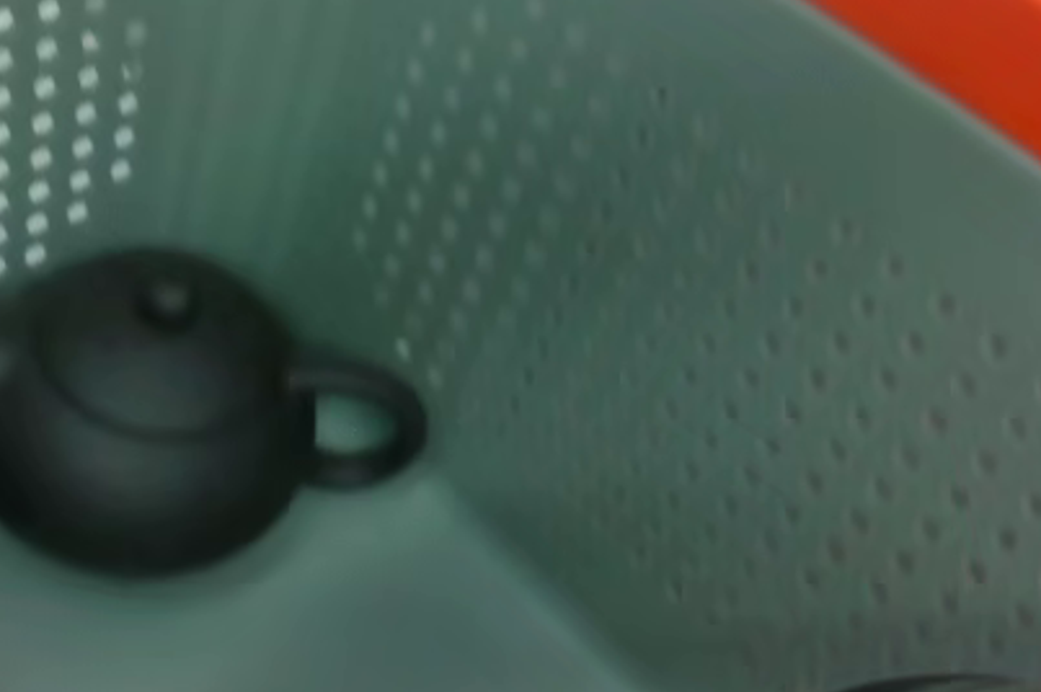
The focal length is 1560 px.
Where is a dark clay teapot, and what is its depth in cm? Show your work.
Pixel: (130, 398)
Endpoints: (138, 251), (225, 554)
Size in the image = sqrt((225 - 138)^2 + (554 - 251)^2) = 315 px
Physical size ≈ 7.0 cm
Distance = focal length * physical size / size in the image = 1560 * 7.0 / 315 = 34.7 cm
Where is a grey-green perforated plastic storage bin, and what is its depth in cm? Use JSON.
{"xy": [750, 326], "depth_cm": 29.5}
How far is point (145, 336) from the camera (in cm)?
33.5
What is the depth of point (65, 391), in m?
0.330
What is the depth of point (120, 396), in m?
0.329
